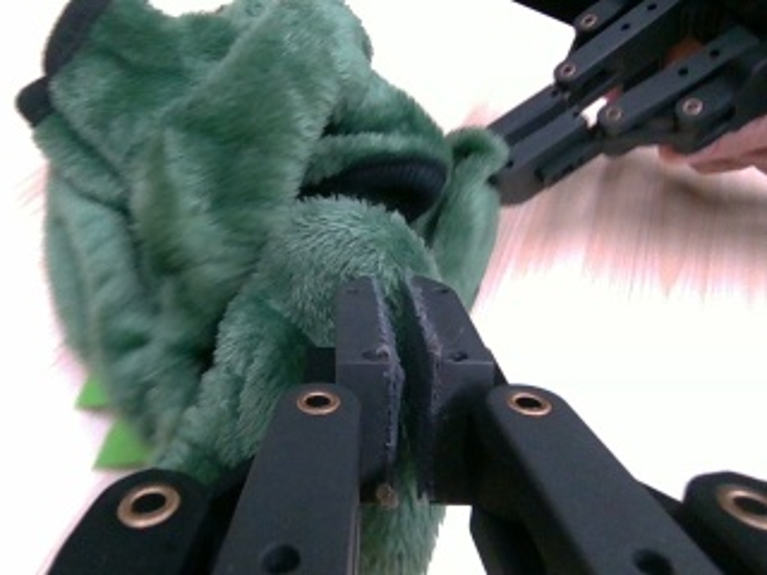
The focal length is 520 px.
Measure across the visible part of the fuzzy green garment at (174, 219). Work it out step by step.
Real span: about 12.2 cm
Endpoints: (56, 302), (379, 77)
Span in pixels = sqrt((379 - 56)^2 + (302 - 77)^2) = 394 px
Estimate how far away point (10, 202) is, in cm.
19.3
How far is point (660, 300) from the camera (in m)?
0.227
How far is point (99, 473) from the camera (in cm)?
14.8
